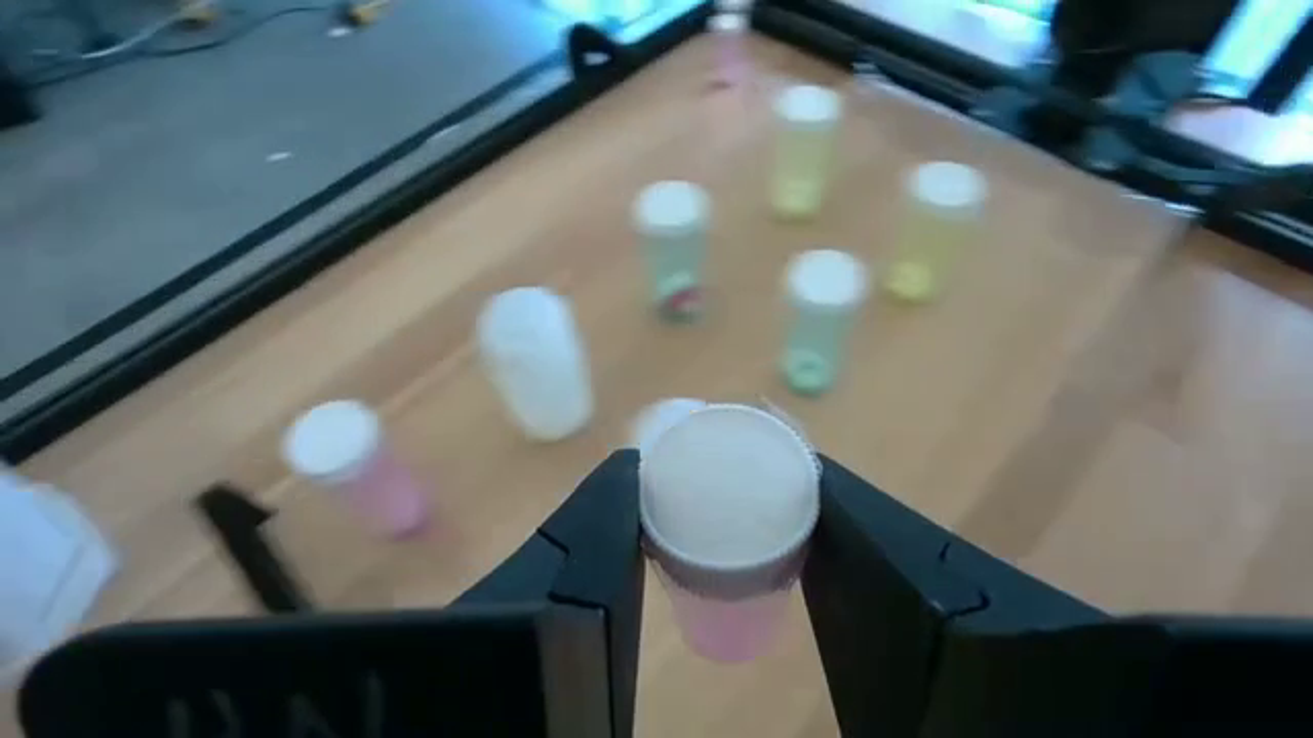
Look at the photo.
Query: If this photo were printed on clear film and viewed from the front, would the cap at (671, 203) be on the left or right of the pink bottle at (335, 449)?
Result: right
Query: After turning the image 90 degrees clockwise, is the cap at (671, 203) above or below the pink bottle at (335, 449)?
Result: below
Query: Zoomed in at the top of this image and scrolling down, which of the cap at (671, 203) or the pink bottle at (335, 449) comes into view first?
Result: the cap
